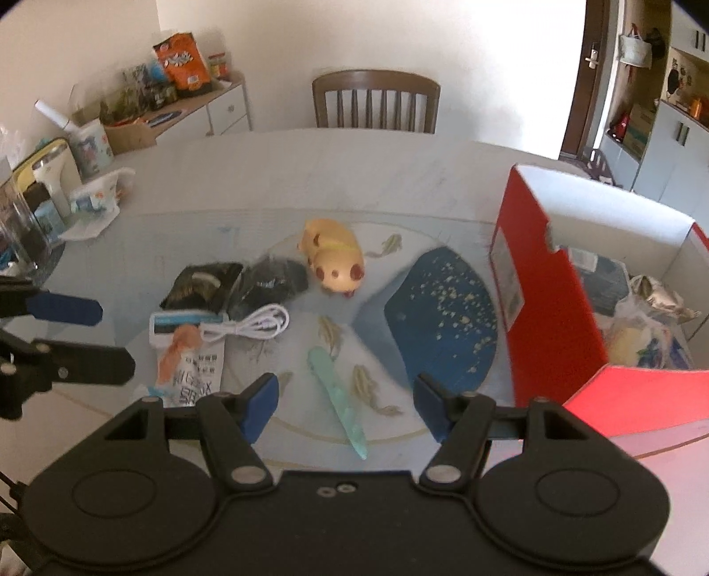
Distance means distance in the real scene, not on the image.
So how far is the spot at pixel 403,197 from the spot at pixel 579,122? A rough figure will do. 121 inches
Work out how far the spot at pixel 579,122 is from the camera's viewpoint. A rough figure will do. 83 inches
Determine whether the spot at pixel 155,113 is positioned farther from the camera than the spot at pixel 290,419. yep
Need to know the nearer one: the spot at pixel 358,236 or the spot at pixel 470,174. the spot at pixel 358,236
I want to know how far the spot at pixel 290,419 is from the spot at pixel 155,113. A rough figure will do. 43 inches
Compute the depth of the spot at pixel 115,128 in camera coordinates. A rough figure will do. 24 inches
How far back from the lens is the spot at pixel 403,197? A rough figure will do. 16 inches
